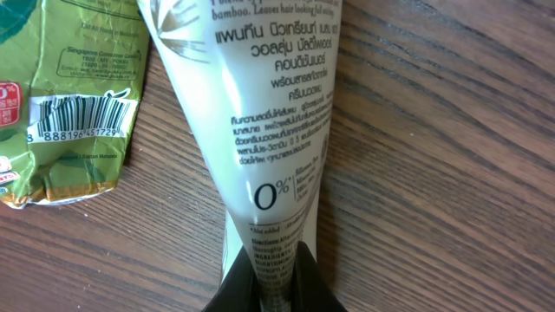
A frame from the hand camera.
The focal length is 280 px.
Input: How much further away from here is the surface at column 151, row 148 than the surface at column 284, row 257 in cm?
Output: Roughly 5.8 centimeters
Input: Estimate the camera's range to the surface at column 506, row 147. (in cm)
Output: Roughly 9.9 centimeters
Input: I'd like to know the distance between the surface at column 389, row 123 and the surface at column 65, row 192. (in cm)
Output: Roughly 12.6 centimeters
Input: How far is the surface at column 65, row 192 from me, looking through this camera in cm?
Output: Roughly 10.7 centimeters
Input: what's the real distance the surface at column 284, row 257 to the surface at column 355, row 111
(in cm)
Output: Roughly 6.0 centimeters
